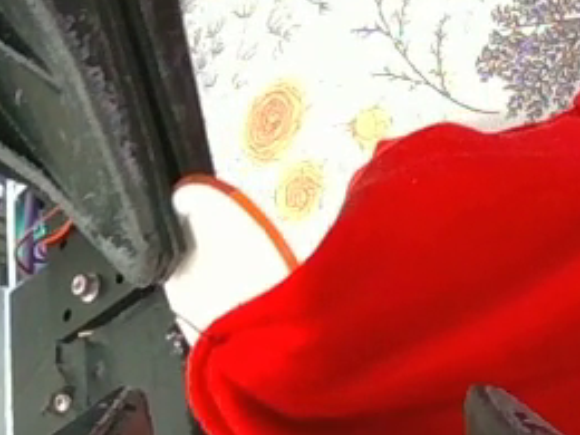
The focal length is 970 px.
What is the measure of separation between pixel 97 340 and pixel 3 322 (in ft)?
0.286

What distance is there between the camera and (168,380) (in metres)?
0.401

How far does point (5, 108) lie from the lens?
184 millimetres

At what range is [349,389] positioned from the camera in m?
0.166

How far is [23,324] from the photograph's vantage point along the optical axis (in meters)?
0.490

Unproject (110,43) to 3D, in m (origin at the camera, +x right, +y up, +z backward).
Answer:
(-0.029, 0.028, -0.158)

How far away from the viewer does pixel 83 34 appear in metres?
0.156

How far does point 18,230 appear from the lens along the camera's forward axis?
0.524 metres

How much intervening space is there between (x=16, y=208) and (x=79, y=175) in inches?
15.03

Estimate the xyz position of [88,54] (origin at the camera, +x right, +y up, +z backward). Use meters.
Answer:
(-0.032, 0.026, -0.157)

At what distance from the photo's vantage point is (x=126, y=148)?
16.1cm

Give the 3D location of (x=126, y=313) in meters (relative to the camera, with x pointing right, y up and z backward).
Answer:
(-0.074, -0.044, -0.436)

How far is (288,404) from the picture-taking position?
160mm

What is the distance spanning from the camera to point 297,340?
5.94 inches
